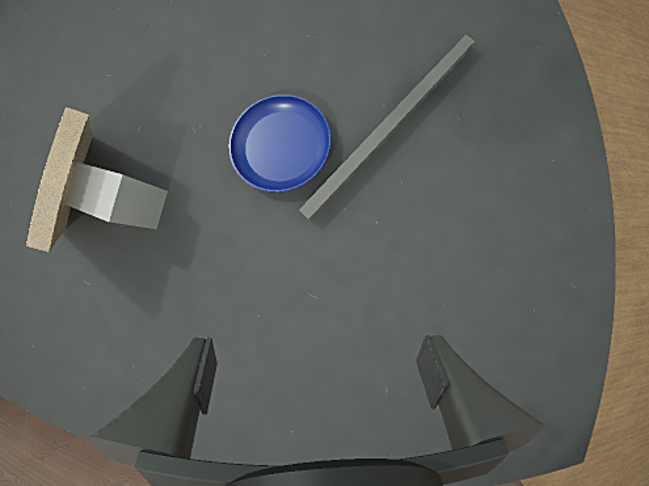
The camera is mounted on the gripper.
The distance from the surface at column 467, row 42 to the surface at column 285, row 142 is 22.2 cm.
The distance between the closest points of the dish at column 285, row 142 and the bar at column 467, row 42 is 1.1 cm.
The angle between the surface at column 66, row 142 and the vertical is 46 degrees.
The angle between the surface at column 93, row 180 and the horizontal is 0 degrees.
